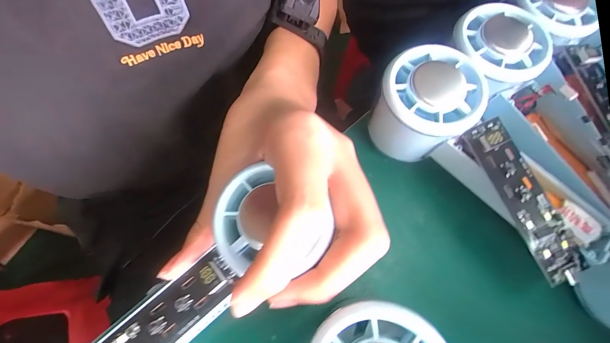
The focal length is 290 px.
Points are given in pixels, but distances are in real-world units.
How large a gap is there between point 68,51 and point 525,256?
31.1cm

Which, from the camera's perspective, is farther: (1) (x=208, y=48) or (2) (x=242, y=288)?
(1) (x=208, y=48)

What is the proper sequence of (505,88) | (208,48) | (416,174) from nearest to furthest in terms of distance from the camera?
(505,88), (416,174), (208,48)

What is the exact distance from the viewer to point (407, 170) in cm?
22.3

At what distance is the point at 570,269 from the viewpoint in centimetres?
15.0

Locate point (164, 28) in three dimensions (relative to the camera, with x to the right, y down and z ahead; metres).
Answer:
(-0.107, -0.108, 0.217)

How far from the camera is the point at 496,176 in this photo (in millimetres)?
162

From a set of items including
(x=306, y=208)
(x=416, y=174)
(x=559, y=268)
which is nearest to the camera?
(x=306, y=208)

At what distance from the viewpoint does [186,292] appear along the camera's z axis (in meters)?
0.142

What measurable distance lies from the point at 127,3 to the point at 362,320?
23.8cm

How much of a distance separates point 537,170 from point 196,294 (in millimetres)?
197

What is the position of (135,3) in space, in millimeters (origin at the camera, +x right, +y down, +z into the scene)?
(-116, -115, 196)

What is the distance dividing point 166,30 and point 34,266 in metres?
1.126

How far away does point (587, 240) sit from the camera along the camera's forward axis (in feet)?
0.517

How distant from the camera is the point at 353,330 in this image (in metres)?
0.115

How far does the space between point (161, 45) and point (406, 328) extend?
0.250 m

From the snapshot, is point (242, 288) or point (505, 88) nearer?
point (242, 288)

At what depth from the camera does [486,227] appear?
0.594 feet

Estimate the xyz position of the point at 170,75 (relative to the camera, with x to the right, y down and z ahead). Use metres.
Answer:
(-0.111, -0.079, 0.237)

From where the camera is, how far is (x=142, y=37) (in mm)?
215

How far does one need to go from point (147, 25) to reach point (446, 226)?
0.264 metres

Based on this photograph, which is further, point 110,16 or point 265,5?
point 265,5

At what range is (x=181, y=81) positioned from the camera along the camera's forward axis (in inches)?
9.49
